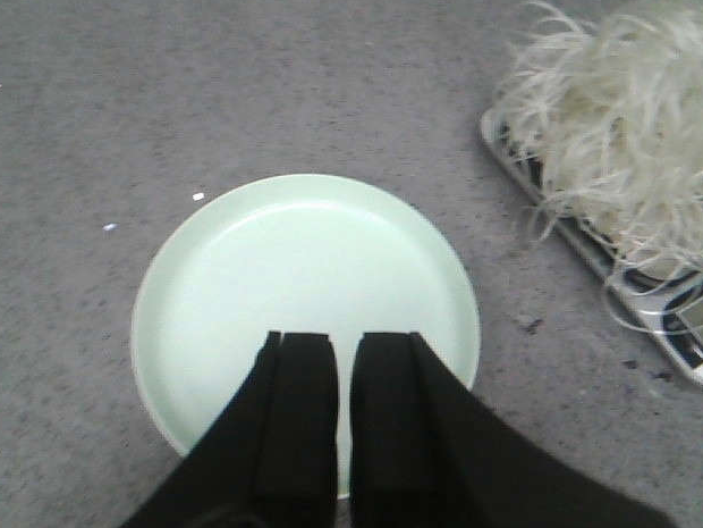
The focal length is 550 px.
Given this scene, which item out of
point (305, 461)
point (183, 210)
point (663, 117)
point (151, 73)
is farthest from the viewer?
point (151, 73)

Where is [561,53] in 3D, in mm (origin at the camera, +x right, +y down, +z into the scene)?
(112, -112, 295)

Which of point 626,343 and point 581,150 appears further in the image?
point 626,343

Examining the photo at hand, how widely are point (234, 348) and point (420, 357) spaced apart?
0.738 ft

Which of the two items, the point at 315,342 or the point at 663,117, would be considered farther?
the point at 663,117

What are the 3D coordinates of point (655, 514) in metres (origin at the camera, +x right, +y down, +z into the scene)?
(0.034, 0.028, 0.064)

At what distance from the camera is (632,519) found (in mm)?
63

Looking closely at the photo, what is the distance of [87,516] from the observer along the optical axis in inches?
10.93

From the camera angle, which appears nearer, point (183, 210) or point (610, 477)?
point (610, 477)

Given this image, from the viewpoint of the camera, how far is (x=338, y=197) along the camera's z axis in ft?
1.115

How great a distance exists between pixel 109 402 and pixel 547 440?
0.230 m

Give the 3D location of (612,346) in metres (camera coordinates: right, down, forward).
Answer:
(0.144, 0.045, 0.312)

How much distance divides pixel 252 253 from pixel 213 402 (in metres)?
0.088

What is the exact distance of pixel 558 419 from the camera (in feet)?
0.971

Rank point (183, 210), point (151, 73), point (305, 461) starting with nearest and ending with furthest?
point (305, 461)
point (183, 210)
point (151, 73)

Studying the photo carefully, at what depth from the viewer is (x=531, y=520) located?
0.062 m

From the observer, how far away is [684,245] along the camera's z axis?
0.949ft

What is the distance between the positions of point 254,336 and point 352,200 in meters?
0.100

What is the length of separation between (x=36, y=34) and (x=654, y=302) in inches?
18.08

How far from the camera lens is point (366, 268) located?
0.329 m

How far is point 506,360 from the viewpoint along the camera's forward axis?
0.310 meters

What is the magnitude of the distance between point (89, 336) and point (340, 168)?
0.593ft

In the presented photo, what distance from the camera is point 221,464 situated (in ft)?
0.243
